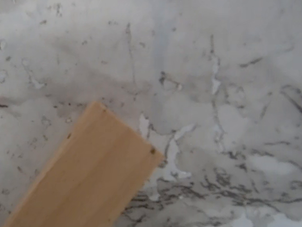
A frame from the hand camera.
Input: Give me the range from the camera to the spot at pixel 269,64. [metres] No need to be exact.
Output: Roughly 0.12 metres from the viewpoint.
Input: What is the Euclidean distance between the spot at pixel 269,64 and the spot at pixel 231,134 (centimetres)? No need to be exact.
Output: About 3 centimetres.
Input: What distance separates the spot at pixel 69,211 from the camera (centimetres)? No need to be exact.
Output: It's roughly 8 centimetres from the lens.
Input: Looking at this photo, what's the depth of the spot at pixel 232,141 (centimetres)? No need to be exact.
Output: Its depth is about 11 centimetres.
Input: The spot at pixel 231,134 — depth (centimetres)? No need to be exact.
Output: 11 centimetres, roughly.
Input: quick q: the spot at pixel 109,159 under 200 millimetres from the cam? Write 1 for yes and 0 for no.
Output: 1
